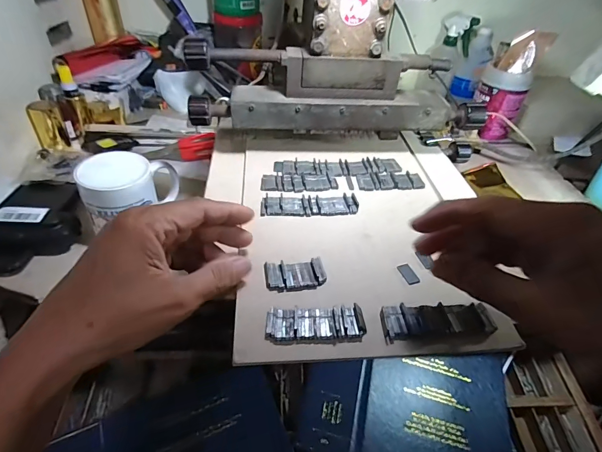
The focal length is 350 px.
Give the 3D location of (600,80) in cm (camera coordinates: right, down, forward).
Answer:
(42.3, -20.5, 49.4)

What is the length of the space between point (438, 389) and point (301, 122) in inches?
17.32

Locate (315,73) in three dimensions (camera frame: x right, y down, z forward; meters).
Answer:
(0.015, -0.160, 0.368)

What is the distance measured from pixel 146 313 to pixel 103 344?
0.086ft

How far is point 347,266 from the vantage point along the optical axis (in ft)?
0.982

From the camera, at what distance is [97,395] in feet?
1.653

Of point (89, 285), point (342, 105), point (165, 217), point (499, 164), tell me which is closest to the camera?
point (89, 285)

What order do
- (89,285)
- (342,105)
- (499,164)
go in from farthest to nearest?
(499,164), (342,105), (89,285)

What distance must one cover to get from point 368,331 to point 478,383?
399mm

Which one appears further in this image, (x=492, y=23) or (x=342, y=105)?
(x=492, y=23)

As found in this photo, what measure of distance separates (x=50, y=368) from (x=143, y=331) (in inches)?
1.82

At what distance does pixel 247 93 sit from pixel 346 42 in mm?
116

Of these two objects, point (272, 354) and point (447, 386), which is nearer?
point (272, 354)

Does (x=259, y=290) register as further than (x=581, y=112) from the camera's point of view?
No

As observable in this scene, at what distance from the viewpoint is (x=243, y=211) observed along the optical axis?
10.68 inches

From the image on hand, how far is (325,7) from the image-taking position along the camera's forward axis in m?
0.331

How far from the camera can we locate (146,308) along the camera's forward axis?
0.677ft

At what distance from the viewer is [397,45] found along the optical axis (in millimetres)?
603

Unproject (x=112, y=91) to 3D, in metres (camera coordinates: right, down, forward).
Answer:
(-0.338, -0.241, 0.628)

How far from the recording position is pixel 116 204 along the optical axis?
0.396 metres

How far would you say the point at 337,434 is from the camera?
0.480 m

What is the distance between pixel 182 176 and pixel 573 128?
765 millimetres

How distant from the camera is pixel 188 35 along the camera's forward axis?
738 mm
